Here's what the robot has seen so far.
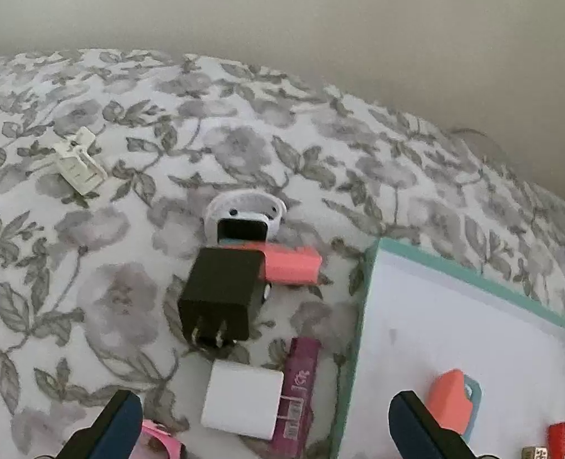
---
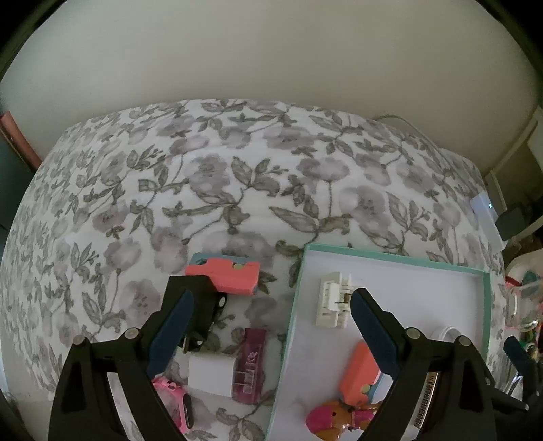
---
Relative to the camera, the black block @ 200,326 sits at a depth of 15.3 cm.
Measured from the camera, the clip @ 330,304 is 15.7 cm away.
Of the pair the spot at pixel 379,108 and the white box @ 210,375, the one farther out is the spot at pixel 379,108.
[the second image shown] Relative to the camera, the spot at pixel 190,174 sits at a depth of 27.0 cm.
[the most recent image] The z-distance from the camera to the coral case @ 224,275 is 18.5 cm.
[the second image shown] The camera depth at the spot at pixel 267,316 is 19.8 cm.
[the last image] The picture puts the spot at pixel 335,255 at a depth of 20.6 cm.
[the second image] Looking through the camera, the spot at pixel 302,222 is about 23.7 cm away.
